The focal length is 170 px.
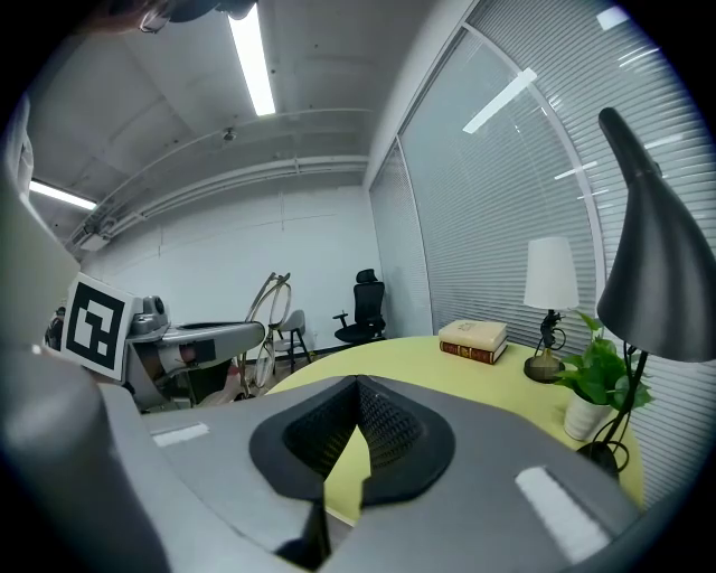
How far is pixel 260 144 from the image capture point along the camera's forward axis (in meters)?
2.00

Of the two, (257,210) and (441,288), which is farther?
(257,210)

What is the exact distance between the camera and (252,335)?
15.7cm

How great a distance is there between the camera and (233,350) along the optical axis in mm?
136

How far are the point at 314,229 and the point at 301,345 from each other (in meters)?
1.64

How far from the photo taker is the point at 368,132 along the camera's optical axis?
177.8 centimetres

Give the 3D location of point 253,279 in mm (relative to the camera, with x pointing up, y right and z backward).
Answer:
(159, -1587, -2311)

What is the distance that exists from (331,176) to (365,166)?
61.0 cm

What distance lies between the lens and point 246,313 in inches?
90.70

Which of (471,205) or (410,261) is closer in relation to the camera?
(471,205)

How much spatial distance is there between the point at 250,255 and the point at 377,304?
203.2cm

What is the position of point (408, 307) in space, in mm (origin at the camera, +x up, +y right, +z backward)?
(-184, 531, -1727)

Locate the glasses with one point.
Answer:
(274, 317)

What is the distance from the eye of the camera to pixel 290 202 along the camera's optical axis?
235.8cm

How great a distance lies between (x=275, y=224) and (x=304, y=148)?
4.329 ft

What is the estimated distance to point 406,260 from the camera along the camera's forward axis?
1.62 metres

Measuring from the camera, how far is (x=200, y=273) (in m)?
2.15

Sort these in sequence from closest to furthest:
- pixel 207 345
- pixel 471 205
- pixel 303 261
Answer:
pixel 207 345 → pixel 471 205 → pixel 303 261
